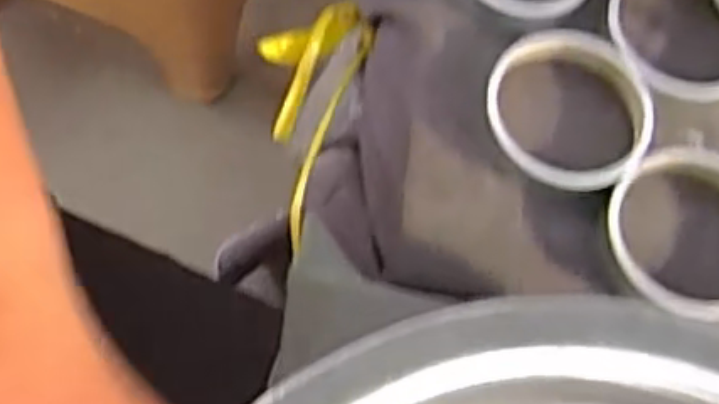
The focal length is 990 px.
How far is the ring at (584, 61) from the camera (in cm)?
40.1
